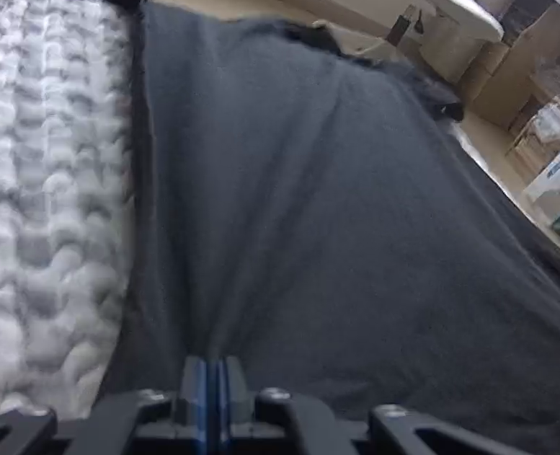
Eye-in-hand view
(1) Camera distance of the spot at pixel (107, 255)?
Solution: 0.24 m.
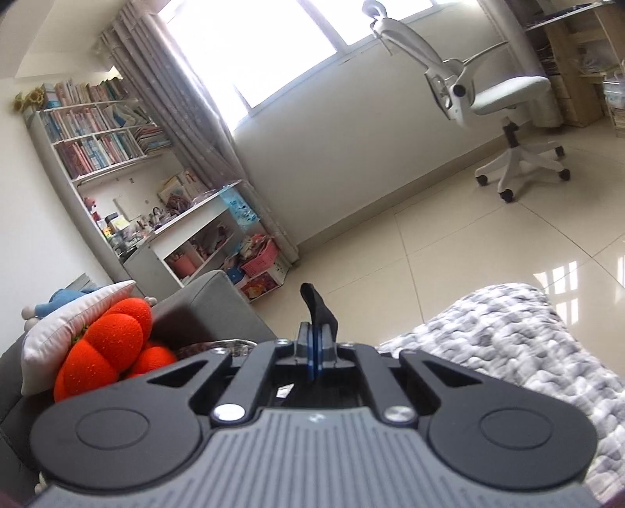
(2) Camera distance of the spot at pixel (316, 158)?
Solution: 1.92 m.
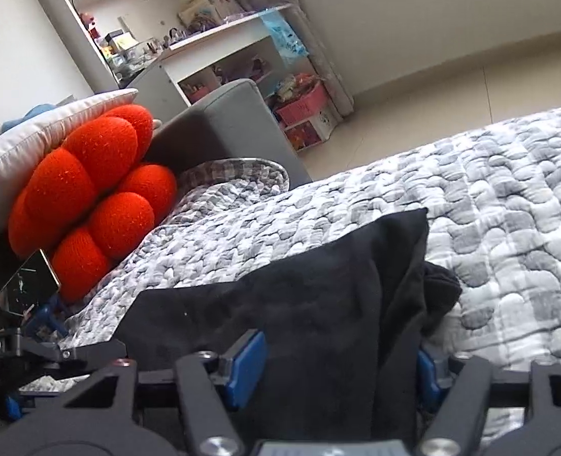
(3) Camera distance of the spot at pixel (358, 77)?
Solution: 2.01 m.
